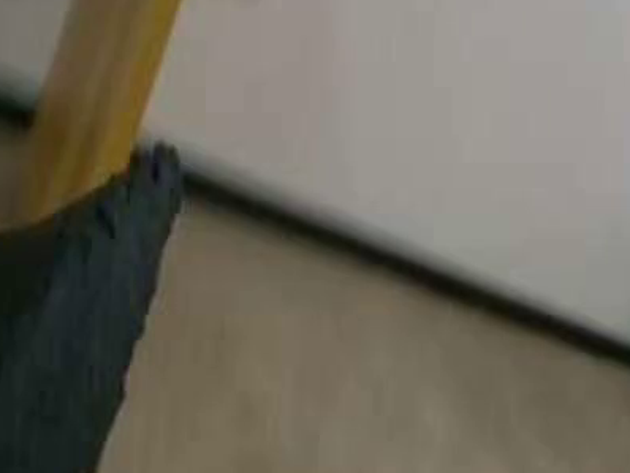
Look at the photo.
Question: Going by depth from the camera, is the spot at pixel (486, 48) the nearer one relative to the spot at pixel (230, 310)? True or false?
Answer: False

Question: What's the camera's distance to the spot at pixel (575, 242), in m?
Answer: 1.57 m

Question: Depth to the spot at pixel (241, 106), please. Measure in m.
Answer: 1.25 m

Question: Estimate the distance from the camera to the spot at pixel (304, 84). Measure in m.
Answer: 1.27 m

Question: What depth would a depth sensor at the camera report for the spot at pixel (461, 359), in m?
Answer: 1.34 m

